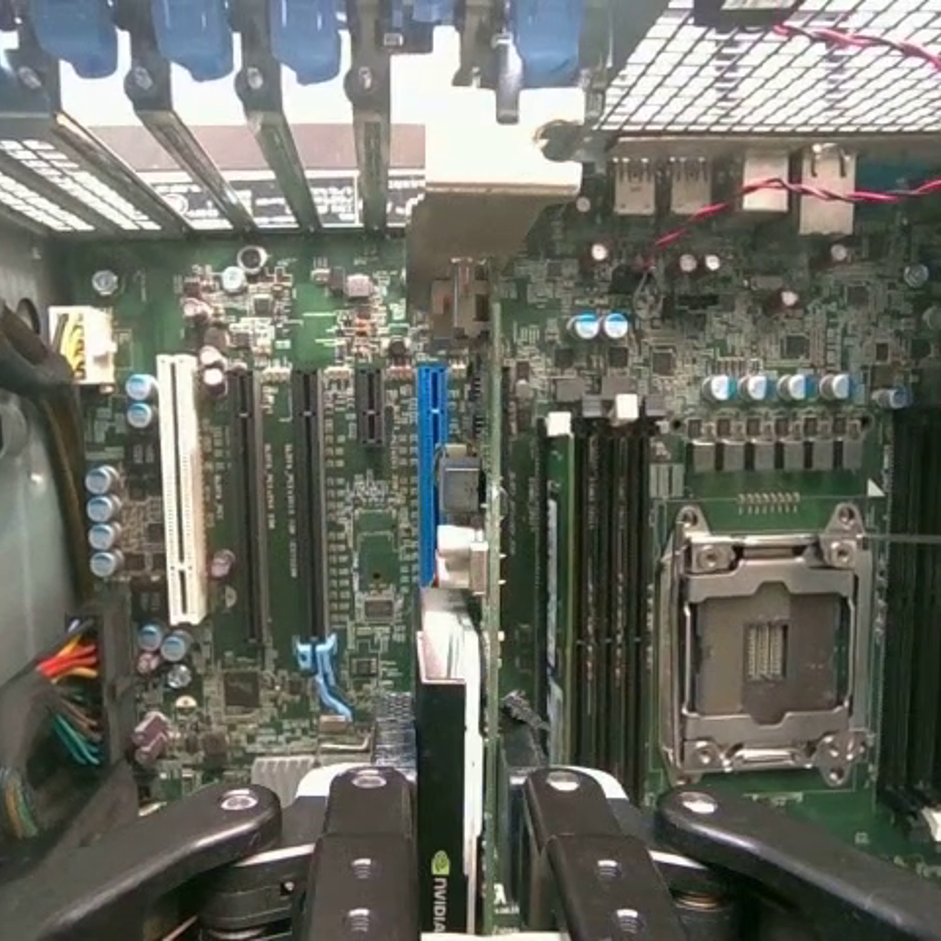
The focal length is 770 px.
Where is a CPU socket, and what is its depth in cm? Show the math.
Location: (763, 616)
Edges: (765, 536), (765, 769)
Apparent size = 769 - 536 = 233 px
Real size ~ 8.3 cm
Depth = focal length * real size / apparent size = 770 * 8.3 / 233 = 27.4 cm
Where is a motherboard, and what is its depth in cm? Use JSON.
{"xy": [685, 440], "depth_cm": 26.1}
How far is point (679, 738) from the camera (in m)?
0.268
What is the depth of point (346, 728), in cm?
26.4
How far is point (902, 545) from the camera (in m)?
0.264
